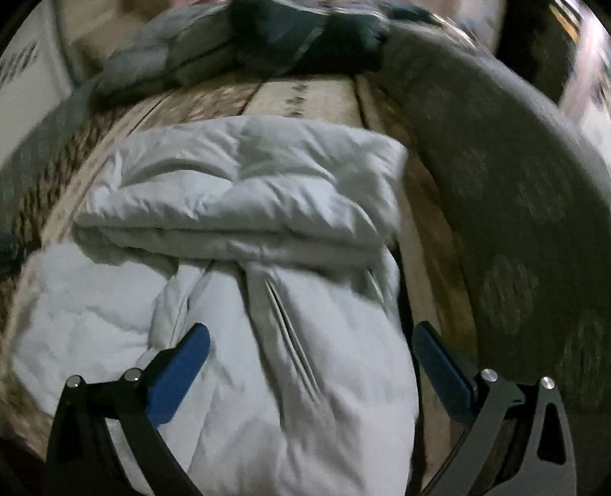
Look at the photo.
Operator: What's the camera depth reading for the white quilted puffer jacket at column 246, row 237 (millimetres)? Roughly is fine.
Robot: About 208 millimetres.
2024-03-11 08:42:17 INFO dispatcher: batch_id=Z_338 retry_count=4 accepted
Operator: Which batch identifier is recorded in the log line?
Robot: Z_338
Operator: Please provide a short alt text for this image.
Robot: A gripper is positioned over a pale, padded garment lying on a patterned fabric surface.
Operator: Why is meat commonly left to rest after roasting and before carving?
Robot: Resting allows the juices to settle within the meat, so that less liquid is lost when it is carved.
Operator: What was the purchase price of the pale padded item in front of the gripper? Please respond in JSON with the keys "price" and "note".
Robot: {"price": null, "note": "The price cannot be determined from the photo."}
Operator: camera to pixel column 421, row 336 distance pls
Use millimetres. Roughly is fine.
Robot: About 96 millimetres.
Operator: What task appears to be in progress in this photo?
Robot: Folding or handling a garment
